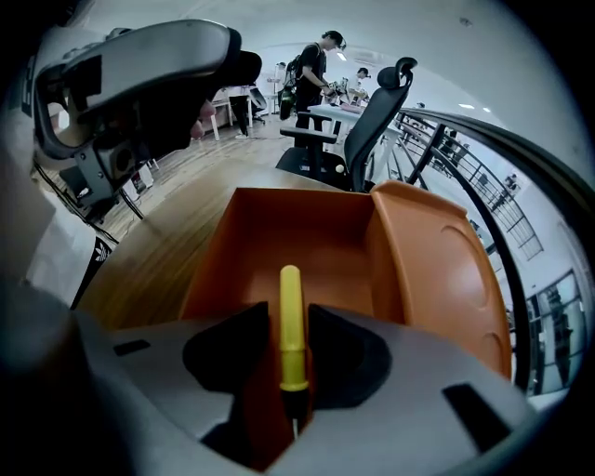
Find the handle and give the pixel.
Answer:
(291, 326)

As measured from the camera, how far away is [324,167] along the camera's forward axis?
0.894 meters

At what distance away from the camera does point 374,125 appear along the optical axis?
483 mm

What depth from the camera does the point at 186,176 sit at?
1663mm

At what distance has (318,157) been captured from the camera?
611 millimetres

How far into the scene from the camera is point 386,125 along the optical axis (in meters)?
0.430

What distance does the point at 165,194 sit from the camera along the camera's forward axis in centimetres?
143.7

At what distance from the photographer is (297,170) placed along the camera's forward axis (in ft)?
2.868
